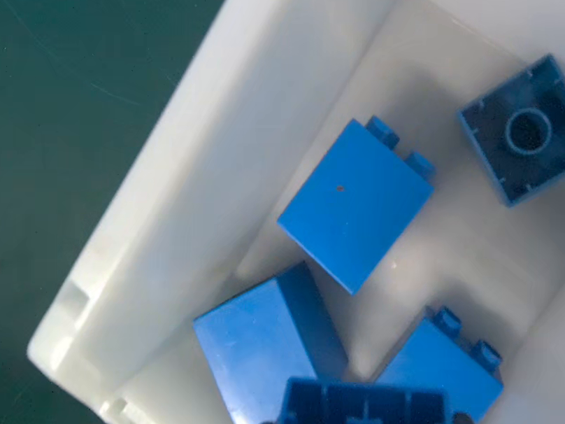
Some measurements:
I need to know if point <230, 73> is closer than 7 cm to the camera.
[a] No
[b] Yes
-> [a]
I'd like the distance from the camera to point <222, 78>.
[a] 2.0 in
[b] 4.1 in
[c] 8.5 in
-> [b]
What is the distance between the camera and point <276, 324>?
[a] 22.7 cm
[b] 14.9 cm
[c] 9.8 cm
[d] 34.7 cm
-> [b]
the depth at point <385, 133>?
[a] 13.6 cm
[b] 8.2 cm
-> [a]
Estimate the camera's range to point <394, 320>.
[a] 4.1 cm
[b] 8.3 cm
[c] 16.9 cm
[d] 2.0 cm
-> [c]
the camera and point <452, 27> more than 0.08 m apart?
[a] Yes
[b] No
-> [a]
